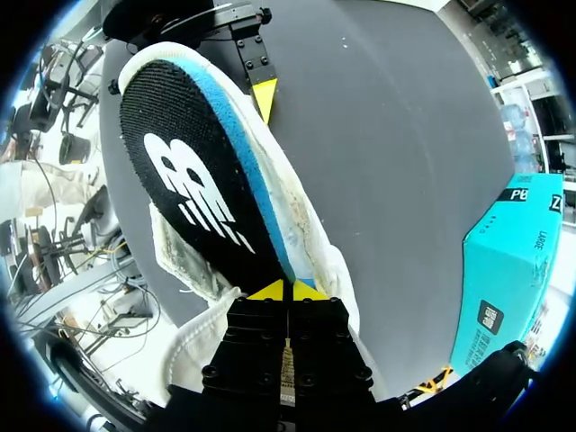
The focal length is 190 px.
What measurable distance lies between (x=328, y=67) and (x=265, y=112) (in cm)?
9.9

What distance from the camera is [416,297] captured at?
0.19m

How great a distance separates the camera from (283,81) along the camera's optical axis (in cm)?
16.0

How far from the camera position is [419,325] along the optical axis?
0.20 metres

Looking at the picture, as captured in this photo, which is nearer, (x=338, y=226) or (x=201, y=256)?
(x=201, y=256)

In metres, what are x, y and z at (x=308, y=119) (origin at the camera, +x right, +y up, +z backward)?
(0.018, 0.088, -0.166)

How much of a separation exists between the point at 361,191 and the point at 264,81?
0.13m

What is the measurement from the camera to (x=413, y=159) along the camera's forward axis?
0.17 m

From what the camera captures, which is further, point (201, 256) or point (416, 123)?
point (416, 123)

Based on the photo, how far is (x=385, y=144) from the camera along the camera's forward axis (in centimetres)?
16.9

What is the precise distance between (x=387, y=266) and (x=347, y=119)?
16.1 centimetres

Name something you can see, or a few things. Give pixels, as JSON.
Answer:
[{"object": "teal carton", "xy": [505, 271]}]

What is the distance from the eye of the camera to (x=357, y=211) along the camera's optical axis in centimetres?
17.7

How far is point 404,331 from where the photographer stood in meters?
0.20

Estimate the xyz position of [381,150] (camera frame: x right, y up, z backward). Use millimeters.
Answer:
(92, 62, -170)

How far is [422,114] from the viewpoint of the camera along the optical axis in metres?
0.17

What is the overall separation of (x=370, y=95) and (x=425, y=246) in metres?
0.18

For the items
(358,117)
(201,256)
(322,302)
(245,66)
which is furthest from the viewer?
(358,117)
